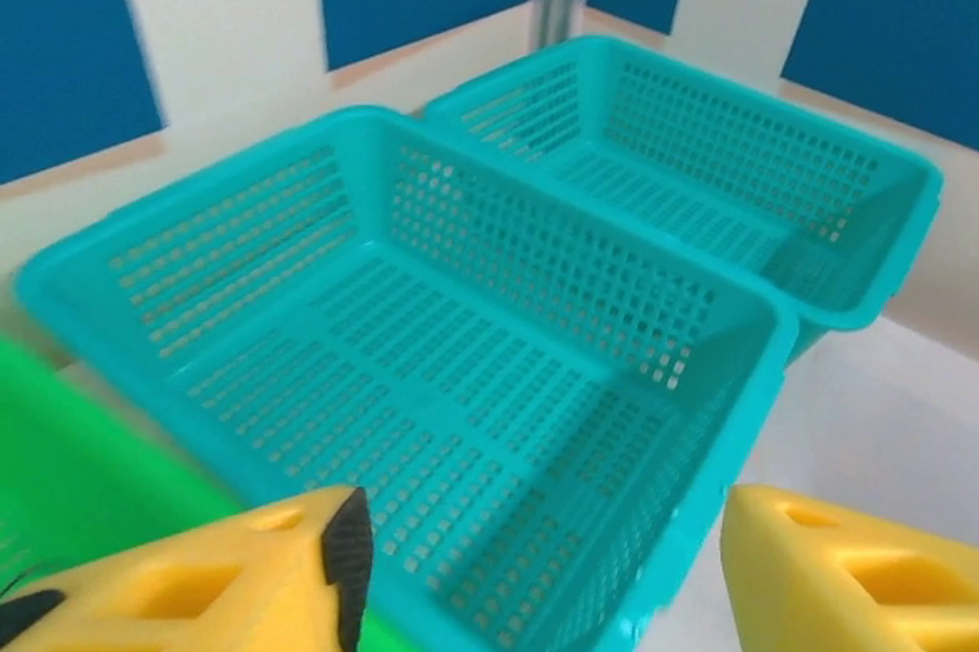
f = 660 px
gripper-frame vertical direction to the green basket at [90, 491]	down
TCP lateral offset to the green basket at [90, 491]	left by 8 inches
